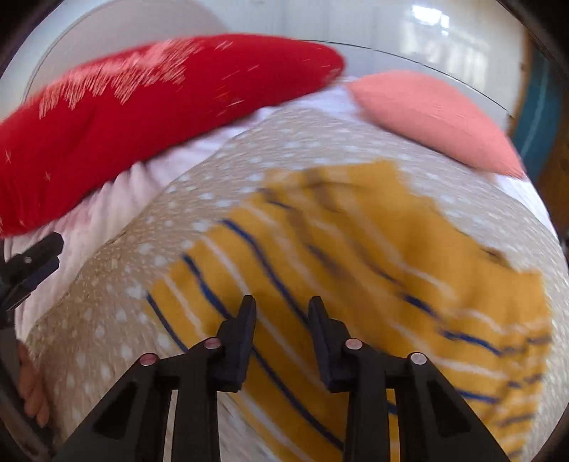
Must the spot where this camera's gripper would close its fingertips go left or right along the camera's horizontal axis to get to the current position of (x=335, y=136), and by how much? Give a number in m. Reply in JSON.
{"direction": "right", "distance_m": 0.091}

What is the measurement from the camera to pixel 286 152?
0.291m

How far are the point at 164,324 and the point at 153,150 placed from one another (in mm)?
276

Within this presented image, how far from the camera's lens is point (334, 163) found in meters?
0.272

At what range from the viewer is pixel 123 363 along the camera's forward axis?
12.4cm

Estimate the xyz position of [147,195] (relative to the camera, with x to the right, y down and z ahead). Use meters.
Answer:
(-0.177, -0.066, 0.249)

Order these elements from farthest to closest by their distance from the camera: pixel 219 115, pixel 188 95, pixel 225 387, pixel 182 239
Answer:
pixel 219 115 → pixel 188 95 → pixel 182 239 → pixel 225 387

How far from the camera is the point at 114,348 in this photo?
0.130 meters

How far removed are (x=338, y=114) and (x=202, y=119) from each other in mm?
302

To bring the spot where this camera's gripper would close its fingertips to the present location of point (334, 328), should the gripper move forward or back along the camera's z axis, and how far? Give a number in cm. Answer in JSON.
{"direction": "back", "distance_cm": 4.1}

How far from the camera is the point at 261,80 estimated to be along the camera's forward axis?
0.330 meters

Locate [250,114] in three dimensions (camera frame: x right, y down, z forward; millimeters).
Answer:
(-56, -251, 364)

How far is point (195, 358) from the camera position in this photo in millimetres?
66

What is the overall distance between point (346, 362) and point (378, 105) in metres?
0.419

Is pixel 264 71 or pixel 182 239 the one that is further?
pixel 264 71

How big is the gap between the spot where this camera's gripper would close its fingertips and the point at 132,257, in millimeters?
165

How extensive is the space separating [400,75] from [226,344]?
489mm

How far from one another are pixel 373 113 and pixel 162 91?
1.216ft

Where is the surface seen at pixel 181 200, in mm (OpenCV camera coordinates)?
(-115, -52, 236)

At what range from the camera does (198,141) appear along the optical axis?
1.121 feet

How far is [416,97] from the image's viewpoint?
10.39 inches

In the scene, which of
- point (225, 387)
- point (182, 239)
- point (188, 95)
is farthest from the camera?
point (188, 95)

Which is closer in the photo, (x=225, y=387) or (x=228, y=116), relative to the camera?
(x=225, y=387)

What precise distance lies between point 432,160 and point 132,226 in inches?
18.08

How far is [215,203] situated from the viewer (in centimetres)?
23.2

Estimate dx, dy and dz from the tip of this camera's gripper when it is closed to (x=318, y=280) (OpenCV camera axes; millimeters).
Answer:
(25, -13, 16)
